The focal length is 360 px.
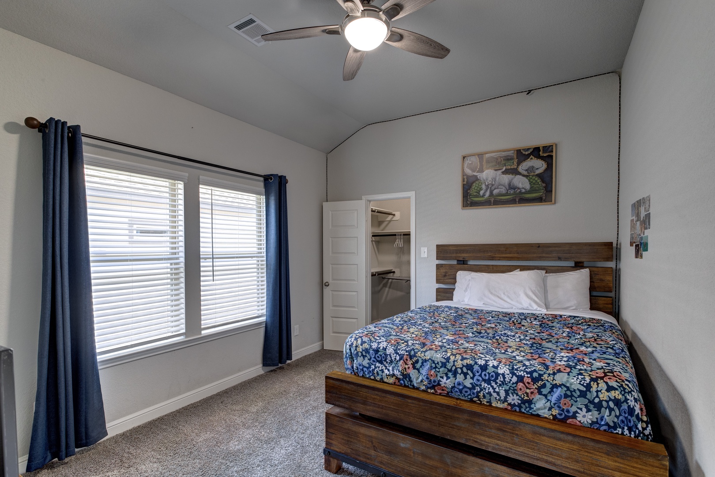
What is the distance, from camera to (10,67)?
2.09 metres

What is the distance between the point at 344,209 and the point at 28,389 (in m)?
3.25

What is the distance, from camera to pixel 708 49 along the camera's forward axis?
1.16 metres

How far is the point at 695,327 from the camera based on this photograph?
1.24 meters

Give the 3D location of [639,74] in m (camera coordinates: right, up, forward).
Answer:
(1.86, 1.08, 2.35)

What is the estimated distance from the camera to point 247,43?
8.74 ft

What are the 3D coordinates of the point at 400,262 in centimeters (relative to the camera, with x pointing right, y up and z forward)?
(68, -38, 566)

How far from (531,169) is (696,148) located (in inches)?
91.4

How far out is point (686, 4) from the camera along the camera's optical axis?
1370mm

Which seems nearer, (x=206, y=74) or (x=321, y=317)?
(x=206, y=74)

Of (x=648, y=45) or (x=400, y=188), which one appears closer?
(x=648, y=45)

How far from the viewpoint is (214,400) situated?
3.08m

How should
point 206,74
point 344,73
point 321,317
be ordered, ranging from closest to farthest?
point 344,73 → point 206,74 → point 321,317

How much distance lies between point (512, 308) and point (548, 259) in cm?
71

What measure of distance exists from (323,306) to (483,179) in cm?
248

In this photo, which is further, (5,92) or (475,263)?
(475,263)

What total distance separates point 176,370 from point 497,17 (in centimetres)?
359

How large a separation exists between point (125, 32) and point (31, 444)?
2580 millimetres

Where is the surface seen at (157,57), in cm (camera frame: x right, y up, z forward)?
(-146, 131, 258)

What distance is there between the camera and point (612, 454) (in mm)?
1380

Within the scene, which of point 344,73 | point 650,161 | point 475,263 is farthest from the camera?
point 475,263

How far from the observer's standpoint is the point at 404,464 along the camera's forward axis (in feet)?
6.14

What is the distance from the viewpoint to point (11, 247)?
2096 millimetres
